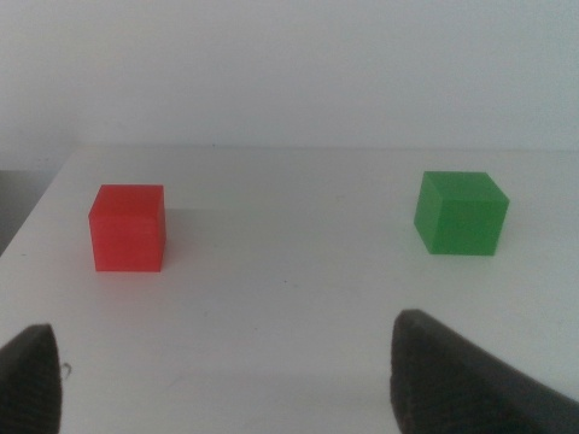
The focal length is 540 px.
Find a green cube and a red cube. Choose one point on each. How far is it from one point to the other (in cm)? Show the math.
Green cube: at (461, 211), depth ≈ 42.0 cm
Red cube: at (128, 227), depth ≈ 40.2 cm
Gap across the image ≈ 25.3 cm
Depth gap = 42.0 - 40.2 = 1.8 cm
Straight-line distance = sqrt(gap across the image^2 + depth gap^2) = sqrt(25.3^2 + 1.8^2) = 25.4 cm
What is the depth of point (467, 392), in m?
0.09
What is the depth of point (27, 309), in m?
0.39
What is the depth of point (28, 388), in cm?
9.9
